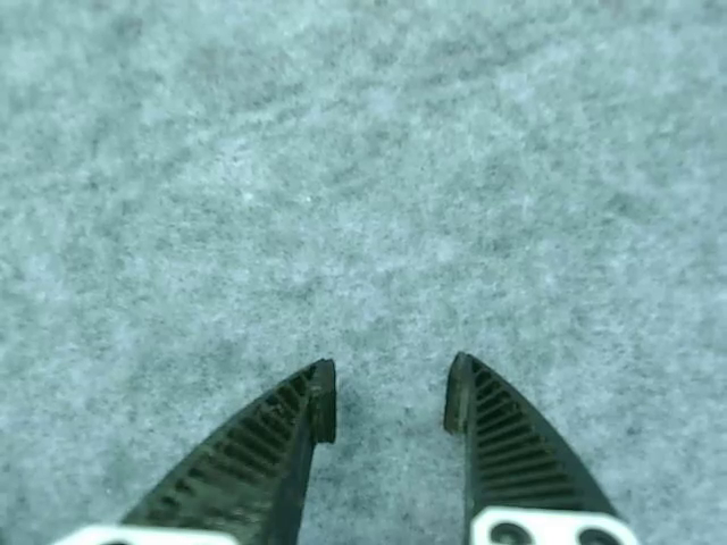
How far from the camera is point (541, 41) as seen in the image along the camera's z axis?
4.94 inches

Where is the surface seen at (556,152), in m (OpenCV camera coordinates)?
(0.044, -0.030, 0.126)

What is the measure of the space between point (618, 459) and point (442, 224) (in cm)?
7.2

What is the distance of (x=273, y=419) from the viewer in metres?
0.10

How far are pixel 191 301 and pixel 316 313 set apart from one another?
33mm

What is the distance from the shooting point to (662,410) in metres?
0.12

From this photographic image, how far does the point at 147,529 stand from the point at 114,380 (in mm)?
71

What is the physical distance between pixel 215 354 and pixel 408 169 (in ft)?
0.22

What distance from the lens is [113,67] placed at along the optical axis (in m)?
0.13

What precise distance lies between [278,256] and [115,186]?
0.05 meters

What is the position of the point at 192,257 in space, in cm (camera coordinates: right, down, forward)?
(-4.8, -0.4, 13.2)

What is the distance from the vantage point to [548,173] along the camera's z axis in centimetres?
12.6

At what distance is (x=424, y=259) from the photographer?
128mm

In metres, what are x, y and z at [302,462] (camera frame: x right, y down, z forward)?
(-0.014, 0.035, 0.095)

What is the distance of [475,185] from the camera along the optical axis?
0.417 feet

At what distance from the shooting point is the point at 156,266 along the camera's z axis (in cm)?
13.3

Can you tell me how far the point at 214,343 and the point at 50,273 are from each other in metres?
0.05

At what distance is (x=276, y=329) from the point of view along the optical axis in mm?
131
